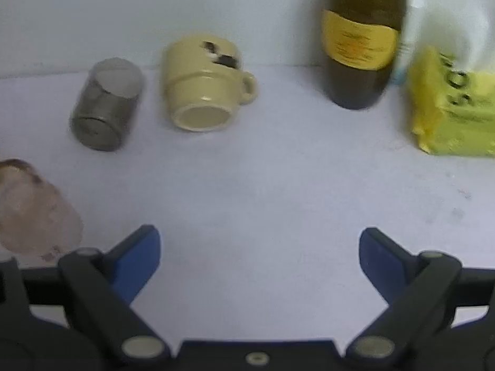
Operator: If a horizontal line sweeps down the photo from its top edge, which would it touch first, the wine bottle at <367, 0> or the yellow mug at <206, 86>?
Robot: The wine bottle.
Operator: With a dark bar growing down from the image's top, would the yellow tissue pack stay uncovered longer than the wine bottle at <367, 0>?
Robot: Yes.
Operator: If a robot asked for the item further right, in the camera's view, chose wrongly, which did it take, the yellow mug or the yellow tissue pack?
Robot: The yellow mug.
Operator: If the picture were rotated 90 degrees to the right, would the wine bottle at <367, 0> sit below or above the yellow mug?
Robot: Below.
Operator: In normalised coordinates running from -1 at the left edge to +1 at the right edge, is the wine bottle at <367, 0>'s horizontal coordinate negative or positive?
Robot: Positive.
